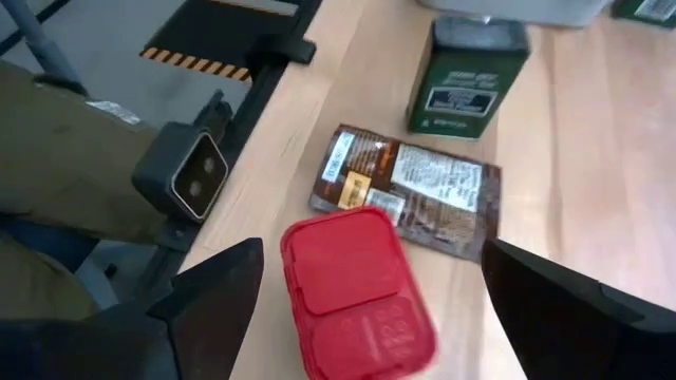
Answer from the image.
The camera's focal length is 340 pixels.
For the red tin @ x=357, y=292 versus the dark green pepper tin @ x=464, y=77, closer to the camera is the red tin.
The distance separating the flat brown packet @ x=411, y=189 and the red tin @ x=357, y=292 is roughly 5 inches.
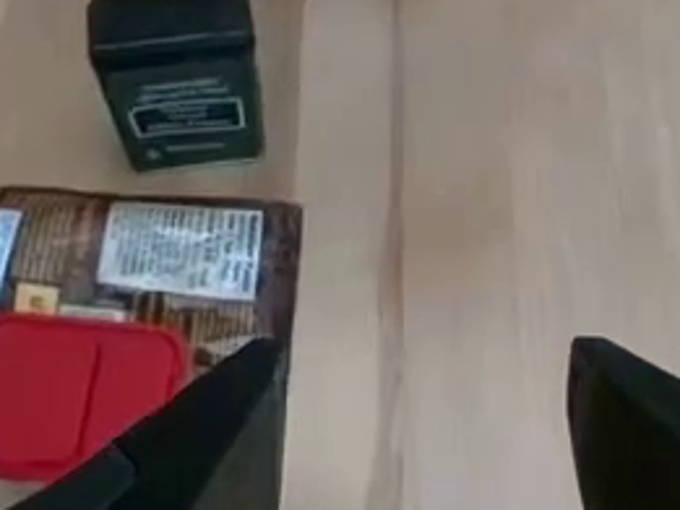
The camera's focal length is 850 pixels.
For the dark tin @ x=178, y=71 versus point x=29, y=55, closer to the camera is the dark tin @ x=178, y=71.
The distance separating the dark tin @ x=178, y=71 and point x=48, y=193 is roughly 3 inches.
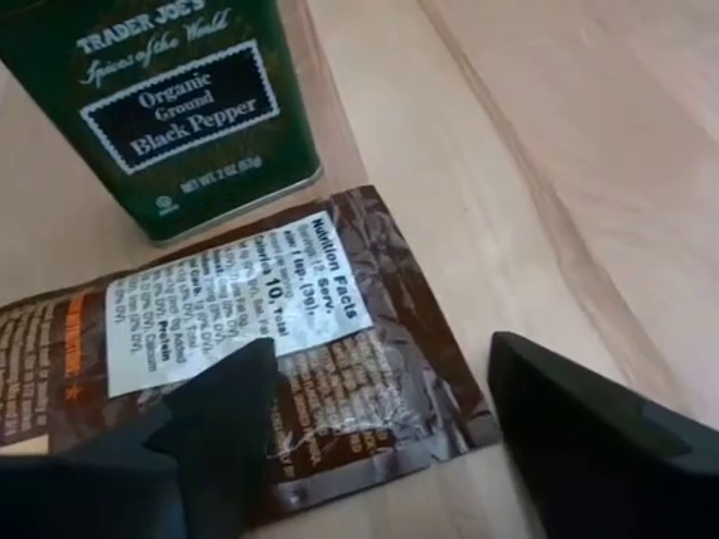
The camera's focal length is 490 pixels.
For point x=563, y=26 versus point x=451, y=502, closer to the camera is point x=451, y=502.
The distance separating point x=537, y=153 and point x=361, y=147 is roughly 2 inches.
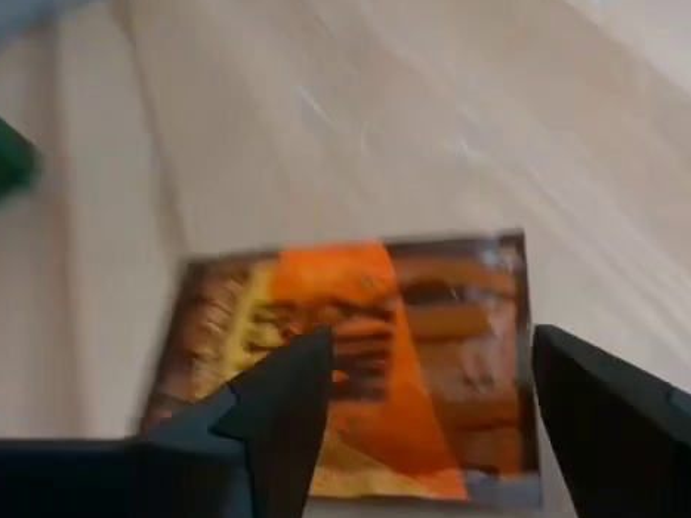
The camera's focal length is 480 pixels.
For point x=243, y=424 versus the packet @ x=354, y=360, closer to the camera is point x=243, y=424.
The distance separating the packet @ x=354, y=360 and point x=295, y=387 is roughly 2 inches.
